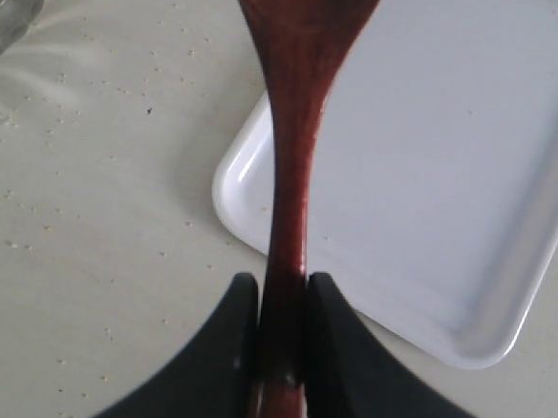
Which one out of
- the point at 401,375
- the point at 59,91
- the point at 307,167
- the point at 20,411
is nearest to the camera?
the point at 401,375

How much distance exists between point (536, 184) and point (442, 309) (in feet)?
0.34

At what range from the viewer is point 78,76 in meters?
0.28

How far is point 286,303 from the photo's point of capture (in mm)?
102

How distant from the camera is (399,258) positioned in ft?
0.94

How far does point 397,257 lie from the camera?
287 millimetres

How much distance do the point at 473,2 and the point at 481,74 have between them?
52 millimetres

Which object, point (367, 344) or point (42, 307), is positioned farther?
point (42, 307)

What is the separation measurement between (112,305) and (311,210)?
126 mm

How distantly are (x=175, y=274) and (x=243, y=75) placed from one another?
12.8 cm

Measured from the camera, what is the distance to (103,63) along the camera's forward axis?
0.28 metres

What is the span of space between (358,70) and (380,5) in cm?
4.9

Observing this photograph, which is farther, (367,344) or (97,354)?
(97,354)

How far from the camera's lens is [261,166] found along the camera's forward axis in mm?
285

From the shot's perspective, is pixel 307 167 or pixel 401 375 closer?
pixel 401 375

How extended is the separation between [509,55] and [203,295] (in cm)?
25.2

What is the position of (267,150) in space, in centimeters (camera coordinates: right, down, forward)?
(-0.7, -3.6, 28.6)

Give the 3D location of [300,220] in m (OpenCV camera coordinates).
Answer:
(0.005, 0.003, 0.103)

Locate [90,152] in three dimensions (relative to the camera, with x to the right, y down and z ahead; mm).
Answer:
(-111, -33, 277)

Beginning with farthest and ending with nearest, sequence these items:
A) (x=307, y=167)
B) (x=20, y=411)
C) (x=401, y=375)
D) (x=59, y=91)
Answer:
(x=59, y=91) → (x=20, y=411) → (x=307, y=167) → (x=401, y=375)

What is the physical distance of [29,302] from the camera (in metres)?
0.26

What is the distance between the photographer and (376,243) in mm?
287

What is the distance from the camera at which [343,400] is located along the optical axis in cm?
7.2
